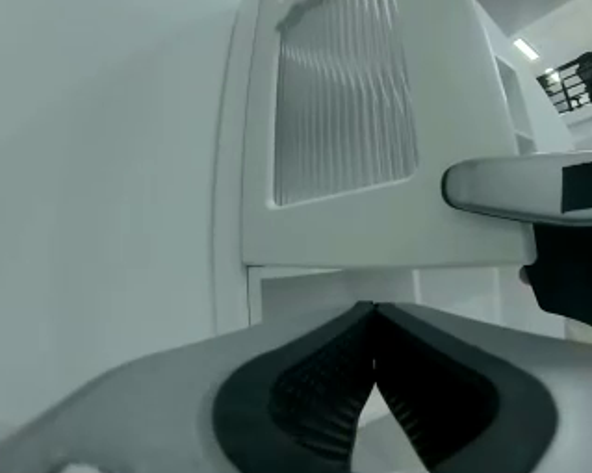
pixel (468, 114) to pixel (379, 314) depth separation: 0.8 inches
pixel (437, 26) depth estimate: 5.2 inches
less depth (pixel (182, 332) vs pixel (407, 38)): pixel (407, 38)
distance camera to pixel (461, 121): 5.1 inches
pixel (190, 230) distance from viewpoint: 22.0 inches
